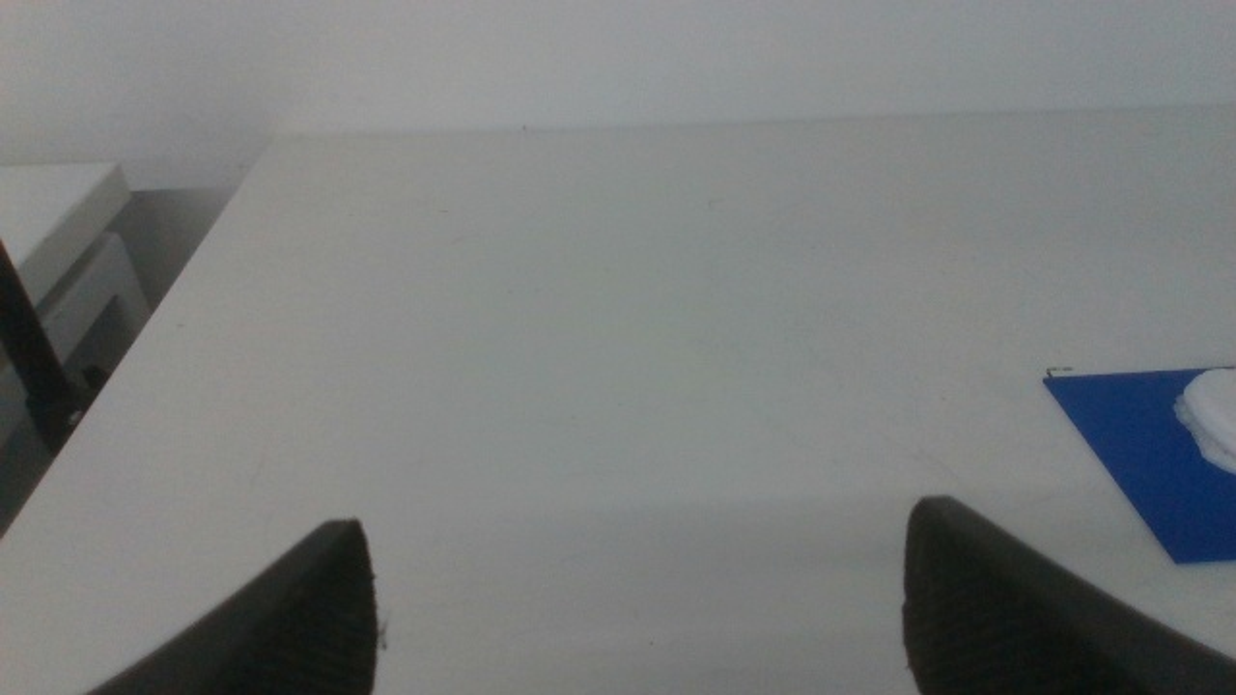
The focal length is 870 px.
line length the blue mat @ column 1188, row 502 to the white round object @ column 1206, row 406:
5 centimetres
